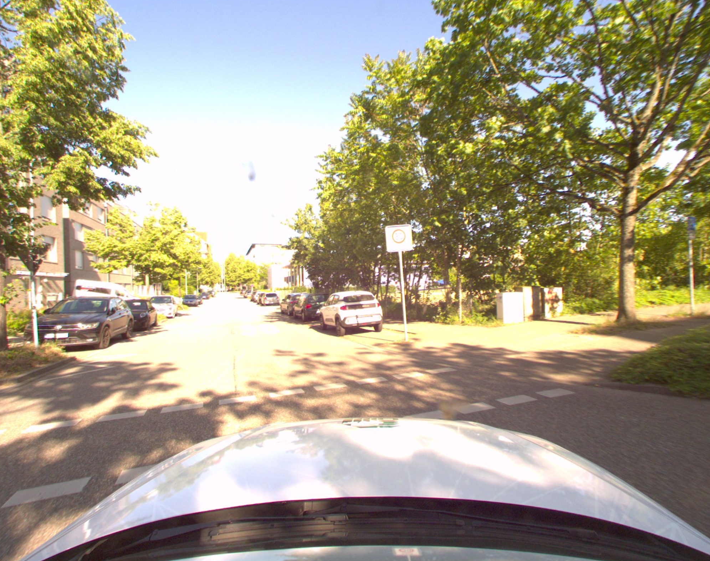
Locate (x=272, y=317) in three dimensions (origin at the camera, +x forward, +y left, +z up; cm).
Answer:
(2193, 516, -232)

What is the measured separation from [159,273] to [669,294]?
1038 inches

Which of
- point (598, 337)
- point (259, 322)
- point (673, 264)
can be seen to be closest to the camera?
point (598, 337)

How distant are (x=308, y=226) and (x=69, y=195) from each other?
76.0 ft

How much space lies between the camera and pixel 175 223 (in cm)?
2158

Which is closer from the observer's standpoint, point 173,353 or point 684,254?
point 173,353

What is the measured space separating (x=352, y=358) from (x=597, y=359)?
186 inches

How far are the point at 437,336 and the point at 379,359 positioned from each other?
2.86 metres

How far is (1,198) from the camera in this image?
7.64m

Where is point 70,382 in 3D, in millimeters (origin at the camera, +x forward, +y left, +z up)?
(6570, 5281, -1873)

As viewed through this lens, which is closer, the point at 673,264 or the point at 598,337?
the point at 598,337

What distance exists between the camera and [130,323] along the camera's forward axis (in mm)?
13627

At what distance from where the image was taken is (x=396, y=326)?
1290cm

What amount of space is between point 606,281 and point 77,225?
44.4m

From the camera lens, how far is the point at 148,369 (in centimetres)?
749

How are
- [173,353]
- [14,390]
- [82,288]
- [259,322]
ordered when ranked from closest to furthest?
1. [14,390]
2. [173,353]
3. [259,322]
4. [82,288]

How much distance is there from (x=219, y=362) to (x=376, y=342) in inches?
158

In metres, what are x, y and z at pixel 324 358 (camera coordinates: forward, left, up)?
(7.75, 0.66, -1.73)

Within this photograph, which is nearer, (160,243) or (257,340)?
(257,340)

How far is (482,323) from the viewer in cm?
1115

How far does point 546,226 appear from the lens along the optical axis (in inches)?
576

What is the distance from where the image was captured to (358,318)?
37.8 feet

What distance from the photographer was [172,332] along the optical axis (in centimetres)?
1549
